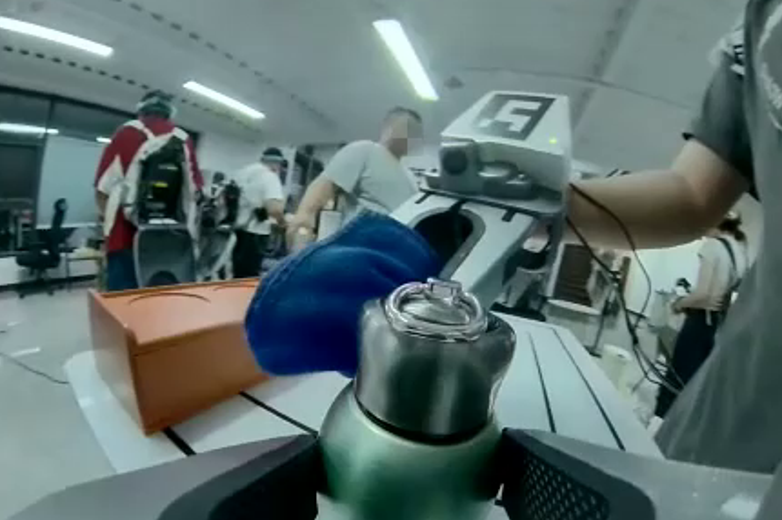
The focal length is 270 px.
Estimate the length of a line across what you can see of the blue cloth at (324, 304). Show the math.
Real size ≈ 8.8 cm
Opposite edges: (269, 371), (395, 221)
Size in the image = √((395 - 269)² + (371 - 221)²) = 196 px
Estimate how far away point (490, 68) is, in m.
2.33
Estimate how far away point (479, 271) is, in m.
0.14
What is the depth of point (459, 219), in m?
0.17
